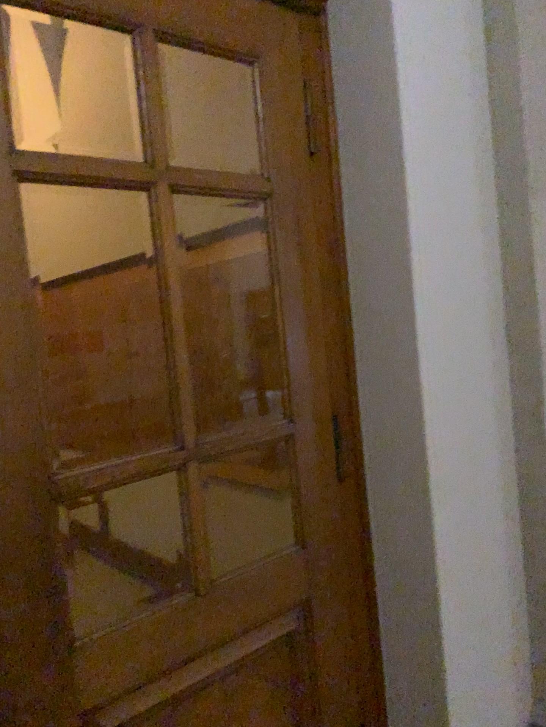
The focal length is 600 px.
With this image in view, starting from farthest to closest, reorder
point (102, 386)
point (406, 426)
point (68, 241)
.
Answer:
point (68, 241)
point (102, 386)
point (406, 426)

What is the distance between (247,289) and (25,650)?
2061 millimetres

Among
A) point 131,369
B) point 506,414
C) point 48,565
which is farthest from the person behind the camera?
point 131,369

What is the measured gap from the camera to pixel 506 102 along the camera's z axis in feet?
6.51

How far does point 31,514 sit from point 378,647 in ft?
4.21

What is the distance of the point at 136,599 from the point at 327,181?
10.3ft

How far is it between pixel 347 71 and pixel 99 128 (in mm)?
2782

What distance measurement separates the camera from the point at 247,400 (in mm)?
3129

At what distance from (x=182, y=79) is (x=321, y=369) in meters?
2.22

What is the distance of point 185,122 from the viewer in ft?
10.9

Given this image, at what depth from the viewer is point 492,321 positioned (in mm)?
2047

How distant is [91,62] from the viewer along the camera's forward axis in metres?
4.12

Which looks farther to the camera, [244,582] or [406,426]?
[406,426]

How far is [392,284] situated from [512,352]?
582 mm

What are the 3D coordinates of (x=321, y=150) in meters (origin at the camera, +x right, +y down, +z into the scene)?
(0.16, -0.64, 1.89)

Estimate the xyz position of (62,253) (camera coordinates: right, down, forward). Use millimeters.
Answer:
(-1661, -817, 4789)

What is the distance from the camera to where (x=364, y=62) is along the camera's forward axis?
5.89ft

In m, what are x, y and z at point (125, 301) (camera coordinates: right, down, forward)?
(-0.98, -0.37, 4.05)

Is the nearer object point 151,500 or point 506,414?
point 506,414

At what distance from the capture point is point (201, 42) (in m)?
1.58

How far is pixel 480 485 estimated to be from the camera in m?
1.99

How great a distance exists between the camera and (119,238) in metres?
4.20

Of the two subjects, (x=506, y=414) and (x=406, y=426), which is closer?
(x=406, y=426)
